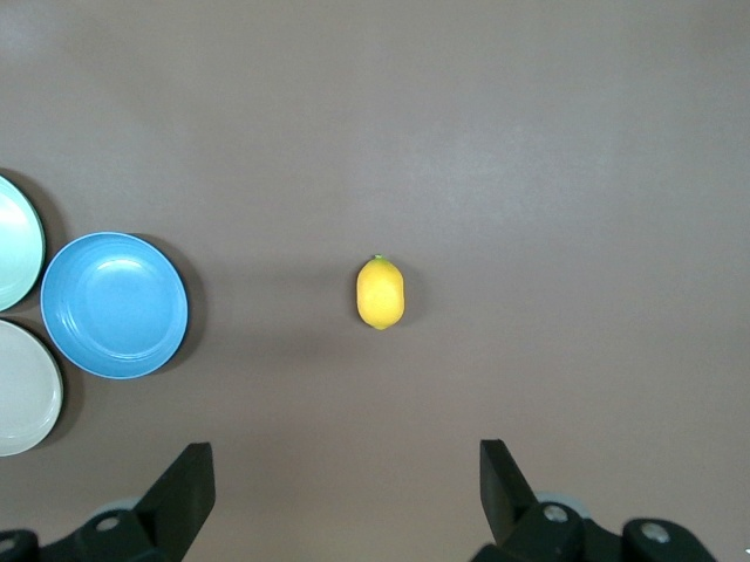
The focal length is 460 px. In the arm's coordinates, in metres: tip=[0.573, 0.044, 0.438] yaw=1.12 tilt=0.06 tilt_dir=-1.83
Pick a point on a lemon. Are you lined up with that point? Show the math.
Lemon: at (380, 294)
Where the gripper would land: (385, 292)
Error right in the picture ≈ -0.006 m
Error up in the picture ≈ -0.002 m
Picture right, in the arm's axes = (cos(yaw), sin(yaw)) = (cos(1.12), sin(1.12)) = (0.436, 0.900)
Picture up, in the arm's axes = (-sin(yaw), cos(yaw)) = (-0.900, 0.436)
Move = error right × picture right + error up × picture up = -0.006 × (0.436, 0.900) + (-0.002) × (-0.900, 0.436) = (-0.001, -0.006) m
Goal = tip + move = (0.573, 0.044) + (-0.001, -0.006) = (0.572, 0.038) m
Length of the move = √((-0.001)² + (-0.006)²) = 0.006 m
Lined up (within 0.02 m)? 0.006 < 0.02, so yes
